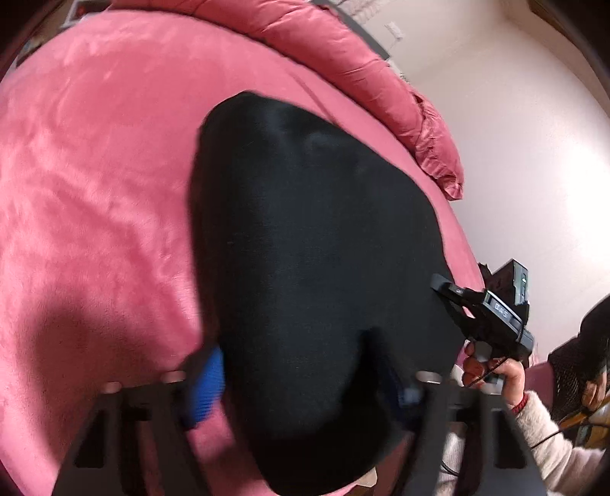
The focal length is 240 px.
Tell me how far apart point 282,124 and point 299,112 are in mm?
27

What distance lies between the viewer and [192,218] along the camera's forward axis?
12.1 centimetres

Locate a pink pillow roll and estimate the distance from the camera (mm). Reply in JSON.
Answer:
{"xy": [362, 76], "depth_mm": 512}

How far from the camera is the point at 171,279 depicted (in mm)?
101

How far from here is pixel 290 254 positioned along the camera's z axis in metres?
0.113

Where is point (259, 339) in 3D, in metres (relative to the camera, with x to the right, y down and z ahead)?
(-0.017, 0.032, 0.096)

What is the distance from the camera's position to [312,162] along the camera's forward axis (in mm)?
143

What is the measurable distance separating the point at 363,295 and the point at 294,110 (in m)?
0.139

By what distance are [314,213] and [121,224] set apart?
4.17 inches

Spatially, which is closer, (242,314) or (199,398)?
(199,398)

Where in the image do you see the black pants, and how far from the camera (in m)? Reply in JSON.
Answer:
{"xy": [305, 248], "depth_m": 0.120}

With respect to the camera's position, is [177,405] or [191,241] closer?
[177,405]

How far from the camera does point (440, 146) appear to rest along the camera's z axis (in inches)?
29.67

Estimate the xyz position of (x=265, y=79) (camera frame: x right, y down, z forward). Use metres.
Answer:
(-0.052, -0.278, 0.265)

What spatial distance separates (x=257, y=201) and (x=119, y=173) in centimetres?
8.6

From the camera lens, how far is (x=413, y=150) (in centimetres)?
80.6

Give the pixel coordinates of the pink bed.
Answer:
[95, 172]

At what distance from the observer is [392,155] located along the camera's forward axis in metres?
0.547

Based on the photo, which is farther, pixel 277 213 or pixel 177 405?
pixel 277 213

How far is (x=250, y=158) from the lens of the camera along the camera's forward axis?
120mm
